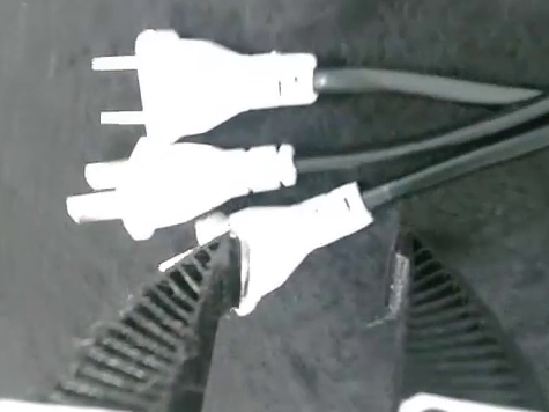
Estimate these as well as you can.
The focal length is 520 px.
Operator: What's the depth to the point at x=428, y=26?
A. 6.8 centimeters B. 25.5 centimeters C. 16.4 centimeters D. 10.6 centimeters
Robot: D
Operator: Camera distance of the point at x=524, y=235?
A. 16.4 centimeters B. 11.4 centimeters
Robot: B
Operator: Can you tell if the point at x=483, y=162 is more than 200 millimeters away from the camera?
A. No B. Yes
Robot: A
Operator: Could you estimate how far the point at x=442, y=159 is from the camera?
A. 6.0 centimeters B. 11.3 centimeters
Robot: B
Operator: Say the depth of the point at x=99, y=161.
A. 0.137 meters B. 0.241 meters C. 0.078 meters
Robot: A
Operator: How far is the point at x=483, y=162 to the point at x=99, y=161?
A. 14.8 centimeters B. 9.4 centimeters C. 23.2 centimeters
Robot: B
